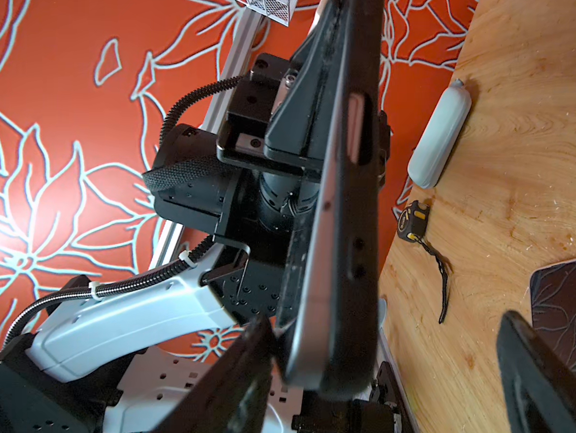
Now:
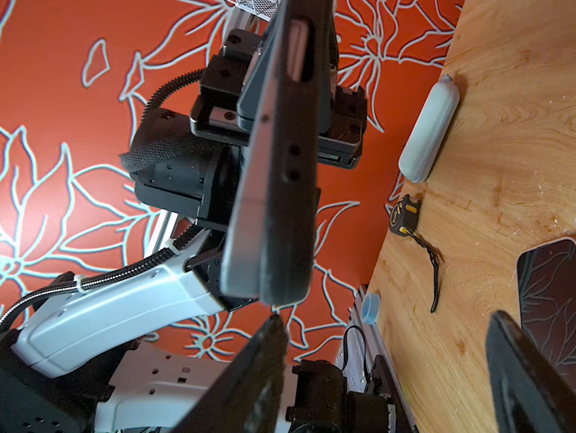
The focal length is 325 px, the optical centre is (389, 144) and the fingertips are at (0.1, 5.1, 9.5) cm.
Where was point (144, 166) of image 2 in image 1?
[167, 186]
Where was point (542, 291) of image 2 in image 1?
[557, 312]
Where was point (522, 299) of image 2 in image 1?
[535, 318]
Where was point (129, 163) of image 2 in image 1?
[152, 183]
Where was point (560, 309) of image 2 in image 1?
out of view
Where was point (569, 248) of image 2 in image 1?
out of view
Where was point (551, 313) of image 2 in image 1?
[566, 336]
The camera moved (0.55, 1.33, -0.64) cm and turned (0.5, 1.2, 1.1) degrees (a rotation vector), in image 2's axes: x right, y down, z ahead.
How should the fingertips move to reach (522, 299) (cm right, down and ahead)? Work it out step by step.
In image 1: (535, 318)
Lens distortion: small
Without the rotation = (535, 318) rotated by (-0.5, -1.2, -1.1) degrees = (531, 317)
Parallax in y = 317 − 299 = 18 px
Pixels from centre = 317 − 144 = 173 px
Depth = (focal length × move down − pixels from centre × move ahead) ÷ parallax = (325 × 1.33 − 173 × (-0.64)) ÷ 18 = (432.25 − (-110.72)) ÷ 18 = 542.97 ÷ 18 = 30.2 cm
Right of the camera ≈ 12.4 cm
Down from the camera ≈ 13.4 cm
Offset = (right, down, depth) − fingertips = (12.4, 13.4, 30.2) − (0.1, 5.1, 9.5) = (12.3, 8.3, 20.7) cm
Between the fingers? no
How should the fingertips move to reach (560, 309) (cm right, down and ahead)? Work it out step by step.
In image 1: out of view, so can't triangulate
Depth ≈ 26.6 cm
Right of the camera ≈ 14.0 cm
Down from the camera ≈ 12.6 cm
Offset = (right, down, depth) − fingertips = (14.0, 12.6, 26.6) − (0.1, 5.1, 9.5) = (13.9, 7.5, 17.1) cm
Between the fingers? no
